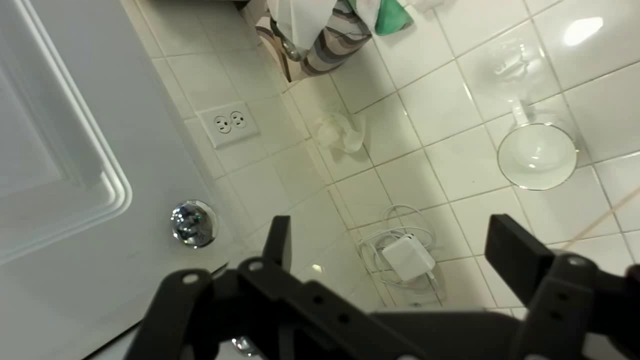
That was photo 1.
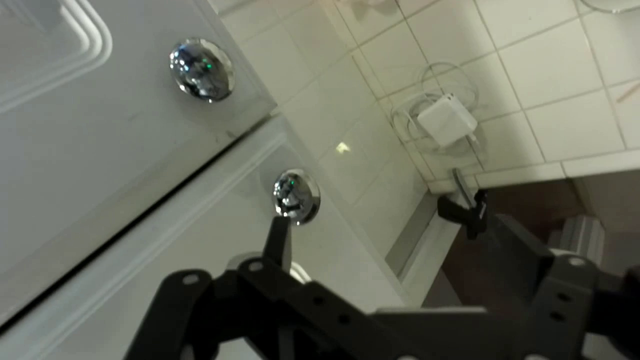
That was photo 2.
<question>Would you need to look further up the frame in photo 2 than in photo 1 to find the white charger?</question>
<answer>yes</answer>
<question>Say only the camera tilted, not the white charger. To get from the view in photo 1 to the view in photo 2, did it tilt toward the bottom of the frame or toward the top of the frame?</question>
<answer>toward the bottom of the frame</answer>
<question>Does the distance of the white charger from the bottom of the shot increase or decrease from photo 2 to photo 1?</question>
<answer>decrease</answer>
